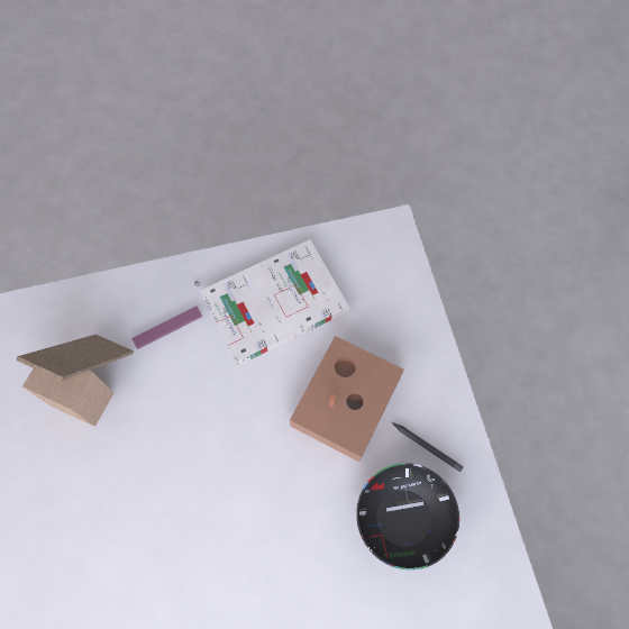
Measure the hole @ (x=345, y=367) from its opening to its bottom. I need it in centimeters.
approx. 1.8 cm

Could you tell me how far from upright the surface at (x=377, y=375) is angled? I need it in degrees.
approx. 90 degrees

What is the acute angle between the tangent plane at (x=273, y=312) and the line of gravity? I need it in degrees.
approx. 90 degrees

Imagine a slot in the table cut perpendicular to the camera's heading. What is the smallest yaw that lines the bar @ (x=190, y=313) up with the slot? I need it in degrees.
approx. 29 degrees

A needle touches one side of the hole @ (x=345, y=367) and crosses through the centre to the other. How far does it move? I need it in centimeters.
approx. 3.4 cm

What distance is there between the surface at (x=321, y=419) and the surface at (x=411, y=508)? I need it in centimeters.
approx. 19.9 cm

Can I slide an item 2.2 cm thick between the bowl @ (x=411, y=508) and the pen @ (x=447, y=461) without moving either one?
yes

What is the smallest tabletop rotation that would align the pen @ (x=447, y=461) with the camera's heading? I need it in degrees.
approx. 56 degrees

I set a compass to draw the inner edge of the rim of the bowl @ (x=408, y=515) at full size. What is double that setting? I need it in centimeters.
approx. 15.1 cm

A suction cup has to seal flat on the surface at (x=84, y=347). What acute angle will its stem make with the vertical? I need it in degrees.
approx. 60 degrees

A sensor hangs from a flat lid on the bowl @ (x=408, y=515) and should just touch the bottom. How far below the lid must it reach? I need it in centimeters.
approx. 4.9 cm

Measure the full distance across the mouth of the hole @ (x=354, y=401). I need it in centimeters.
approx. 2.7 cm

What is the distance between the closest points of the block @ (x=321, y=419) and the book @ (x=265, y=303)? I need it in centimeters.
approx. 4.2 cm

